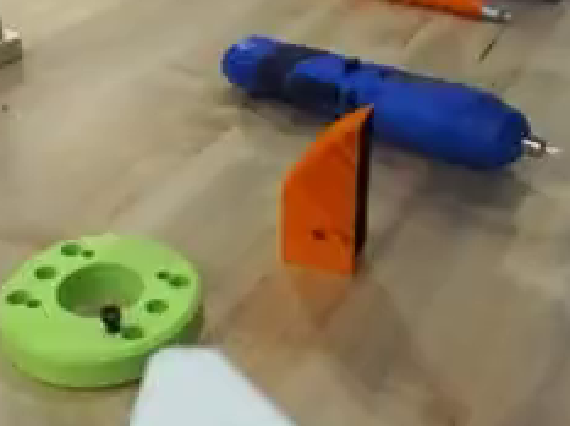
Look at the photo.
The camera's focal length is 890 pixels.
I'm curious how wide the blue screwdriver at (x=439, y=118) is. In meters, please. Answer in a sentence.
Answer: It measures about 0.042 meters.
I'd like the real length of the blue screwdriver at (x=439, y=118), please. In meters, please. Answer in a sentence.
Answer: I'd put the blue screwdriver at (x=439, y=118) at 0.221 meters.
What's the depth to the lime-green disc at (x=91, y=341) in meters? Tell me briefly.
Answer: 0.374 meters from the camera.
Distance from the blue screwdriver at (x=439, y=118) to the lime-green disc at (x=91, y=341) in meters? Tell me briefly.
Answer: roughly 0.242 meters
